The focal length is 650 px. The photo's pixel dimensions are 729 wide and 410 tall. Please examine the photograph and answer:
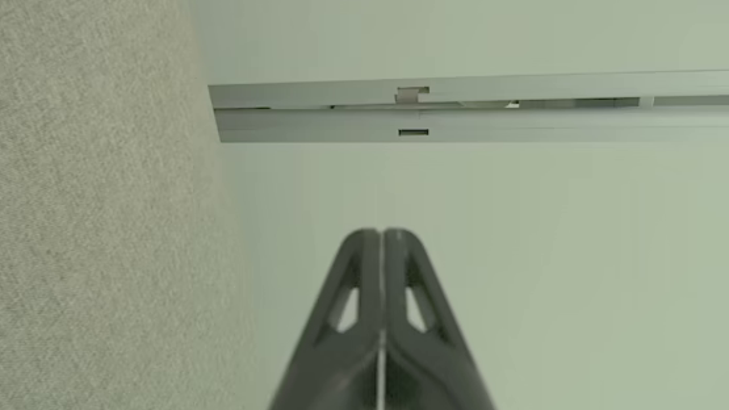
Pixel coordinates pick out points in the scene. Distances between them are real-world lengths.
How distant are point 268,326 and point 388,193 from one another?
0.908 ft

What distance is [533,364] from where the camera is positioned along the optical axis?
933 mm

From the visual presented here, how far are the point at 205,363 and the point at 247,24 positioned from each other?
41.7 centimetres

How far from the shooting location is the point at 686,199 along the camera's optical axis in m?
0.775

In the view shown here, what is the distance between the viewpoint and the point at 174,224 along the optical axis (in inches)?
13.21

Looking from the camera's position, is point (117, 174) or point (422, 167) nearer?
point (117, 174)

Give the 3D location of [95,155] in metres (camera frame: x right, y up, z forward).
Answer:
(-0.110, 0.021, 0.262)

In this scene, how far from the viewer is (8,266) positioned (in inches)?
8.19

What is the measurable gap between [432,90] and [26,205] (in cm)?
53.9

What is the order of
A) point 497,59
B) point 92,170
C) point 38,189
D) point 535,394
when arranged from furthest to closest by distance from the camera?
point 535,394 > point 497,59 > point 92,170 > point 38,189

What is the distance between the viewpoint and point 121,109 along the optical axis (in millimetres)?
285

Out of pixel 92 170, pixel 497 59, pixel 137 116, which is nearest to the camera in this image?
pixel 92 170

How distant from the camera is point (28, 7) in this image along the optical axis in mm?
222

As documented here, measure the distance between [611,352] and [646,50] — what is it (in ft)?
1.459

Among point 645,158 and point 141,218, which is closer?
point 141,218

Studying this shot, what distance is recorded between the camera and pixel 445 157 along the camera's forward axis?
75.4cm

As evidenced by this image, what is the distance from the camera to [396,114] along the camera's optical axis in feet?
2.376

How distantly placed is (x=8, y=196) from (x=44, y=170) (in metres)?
0.021

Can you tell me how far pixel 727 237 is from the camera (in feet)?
2.618

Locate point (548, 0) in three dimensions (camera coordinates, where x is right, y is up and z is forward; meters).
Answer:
(0.190, 0.210, 0.654)

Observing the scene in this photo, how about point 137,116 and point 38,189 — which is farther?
point 137,116

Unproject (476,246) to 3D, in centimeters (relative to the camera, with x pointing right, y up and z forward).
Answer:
(14.6, -5.3, 82.2)

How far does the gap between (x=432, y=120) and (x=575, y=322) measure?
14.81 inches
